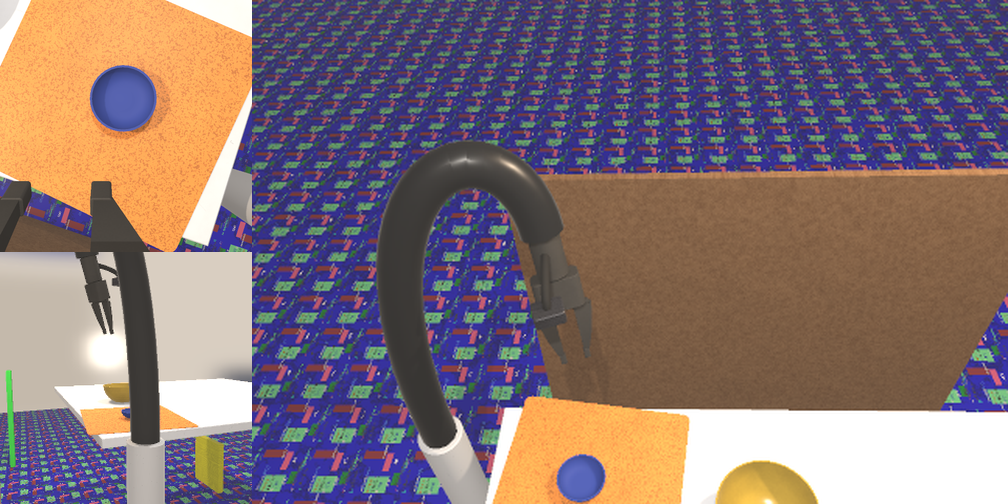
Question: Please tell me the depth of pixel (158, 121) as seen from the camera. Round it.
Answer: Approximately 17 in.

Question: Could you estimate how far the bowl at (123, 98) is from the camera? Round it.
Answer: Approximately 17 in.

Question: Which sits further from the lens, pixel (250, 238) or pixel (187, 62)?
Answer: Pixel (250, 238).

Question: distance camera pixel (35, 90)
Round it.
Answer: Approximately 17 in.

Question: Any idea how far pixel (250, 238) is from pixel (199, 203)? Round it.
Answer: Approximately 39 in.

Question: Guess how far pixel (199, 203) is from the lens. Round it.
Answer: Approximately 17 in.

